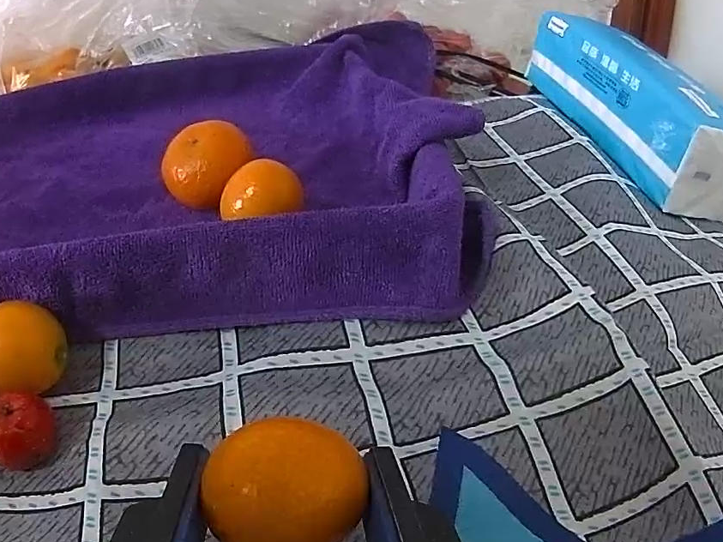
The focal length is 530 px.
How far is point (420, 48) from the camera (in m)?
0.308
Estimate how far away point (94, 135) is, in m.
0.301
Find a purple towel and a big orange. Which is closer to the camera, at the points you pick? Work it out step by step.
Purple towel: pixel (40, 193), depth: about 25.5 cm
Big orange: pixel (212, 151), depth: about 21.4 cm
Comparison: 21.4 < 25.5
Closer: big orange
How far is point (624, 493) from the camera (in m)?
0.123
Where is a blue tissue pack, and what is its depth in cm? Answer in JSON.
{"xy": [693, 154], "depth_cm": 18.6}
